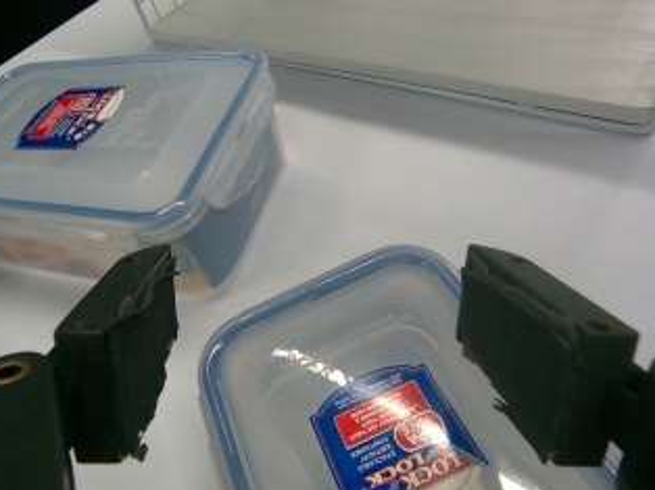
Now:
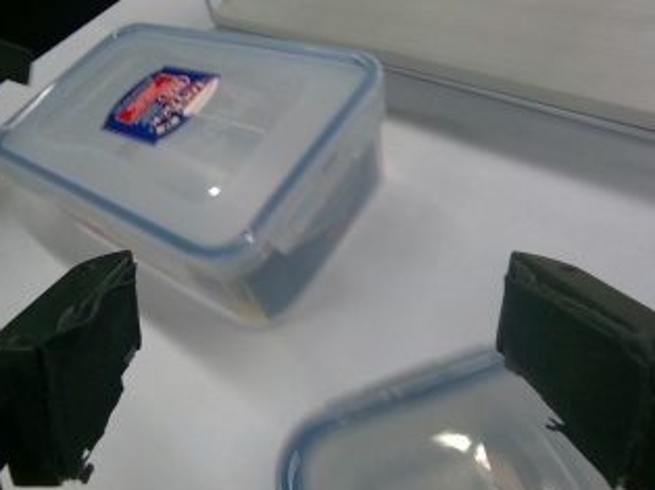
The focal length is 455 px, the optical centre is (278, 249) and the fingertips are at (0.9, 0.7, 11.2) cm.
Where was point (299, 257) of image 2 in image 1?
[231, 218]
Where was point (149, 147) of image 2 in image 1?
[70, 150]
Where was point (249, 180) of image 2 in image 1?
[173, 156]
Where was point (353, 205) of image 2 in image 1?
[266, 177]
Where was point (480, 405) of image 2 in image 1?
[379, 295]
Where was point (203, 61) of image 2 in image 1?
[105, 79]
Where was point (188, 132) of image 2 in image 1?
[106, 132]
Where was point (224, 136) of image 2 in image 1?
[141, 128]
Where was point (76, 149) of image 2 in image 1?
out of view
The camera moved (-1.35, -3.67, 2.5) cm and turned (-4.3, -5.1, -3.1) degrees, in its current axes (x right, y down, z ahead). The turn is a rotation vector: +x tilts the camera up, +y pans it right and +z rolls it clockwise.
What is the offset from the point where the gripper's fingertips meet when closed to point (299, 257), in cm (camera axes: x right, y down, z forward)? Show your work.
Same point in image 1: (231, 218)
Lens distortion: small
Without the rotation = (231, 218) rotated by (4.3, 5.1, 3.1) degrees = (274, 182)
Disparity in y = 182 − 257 = -75 px
Pixels from centre = 182 − 249 = -67 px
Depth = (focal length × move down − pixels from centre × move ahead) ÷ disparity = (455 × (-3.67) − (-67) × 2.5) ÷ (-75) = (-1669.85 − (-167.5)) ÷ (-75) = -1502.35 ÷ (-75) = 20.0 cm
Right of the camera = (x − centre x) × depth ÷ focal length = (299 − 278) × 20.0 ÷ 455 = 0.9 cm
Down from the camera = (y − centre y) × depth ÷ focal length = (257 − 249) × 20.0 ÷ 455 = 0.4 cm
Offset = (right, down, depth) − fingertips = (0.9, 0.4, 20.0) − (0.9, 0.7, 11.2) = (0.0, -0.3, 8.8) cm
Would the fingertips close on that exact spot? no
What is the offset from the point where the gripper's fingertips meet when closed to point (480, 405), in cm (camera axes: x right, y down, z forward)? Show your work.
Same point in image 1: (379, 295)
Lens distortion: small
Without the rotation = (379, 295) rotated by (4.3, 5.1, 3.1) degrees = (420, 268)
Disparity in y = 268 − 405 = -137 px
Pixels from centre = 268 − 249 = 19 px
Depth = (focal length × move down − pixels from centre × move ahead) ÷ disparity = (455 × (-3.67) − 19 × 2.5) ÷ (-137) = (-1669.85 − 47.5) ÷ (-137) = -1717.35 ÷ (-137) = 12.5 cm
Right of the camera = (x − centre x) × depth ÷ focal length = (480 − 278) × 12.5 ÷ 455 = 5.5 cm
Down from the camera = (y − centre y) × depth ÷ focal length = (405 − 249) × 12.5 ÷ 455 = 4.3 cm
Offset = (right, down, depth) − fingertips = (5.5, 4.3, 12.5) − (0.9, 0.7, 11.2) = (4.6, 3.6, 1.3) cm
Would the fingertips close on that exact spot? no
